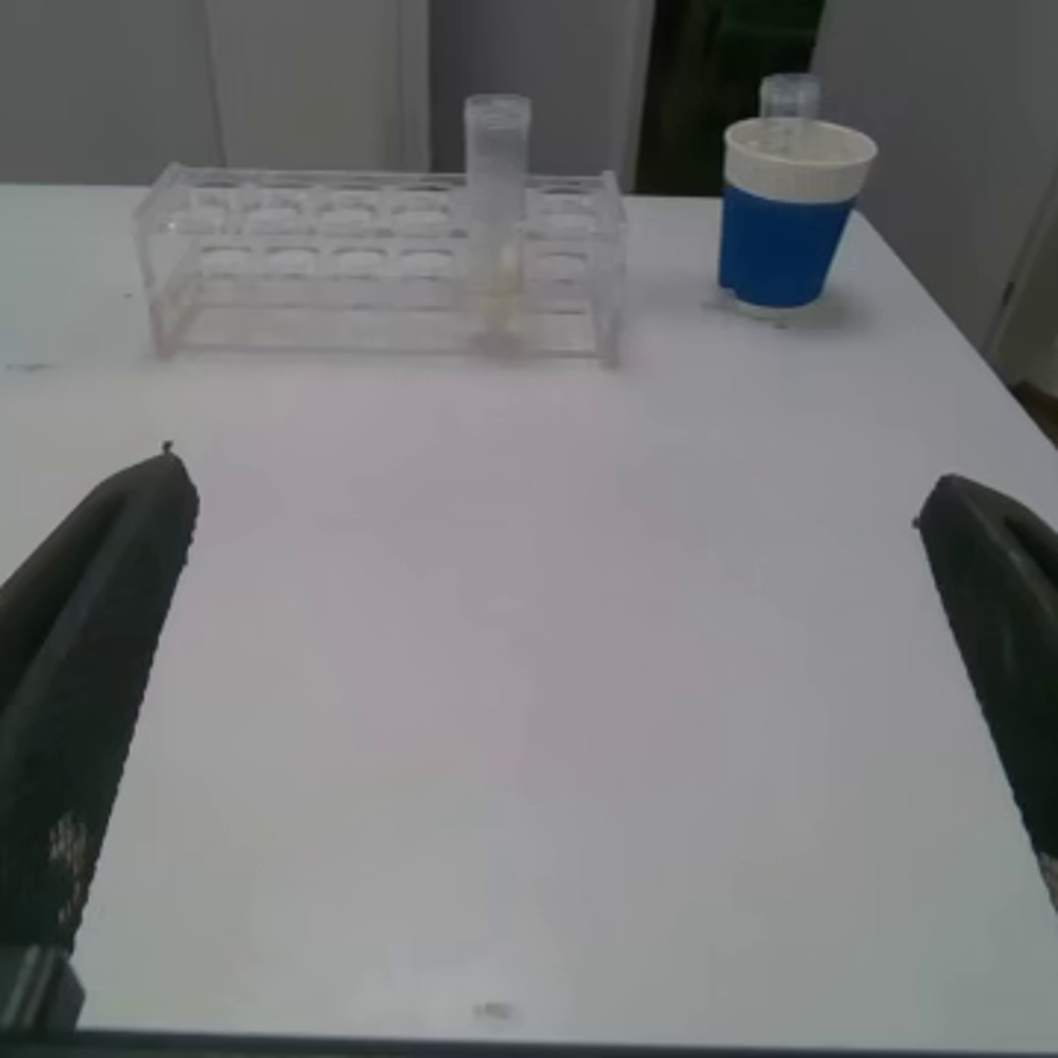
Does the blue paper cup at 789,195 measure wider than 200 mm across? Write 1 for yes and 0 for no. 0
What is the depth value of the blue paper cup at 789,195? The camera is 19.2 in from the blue paper cup at 789,195.
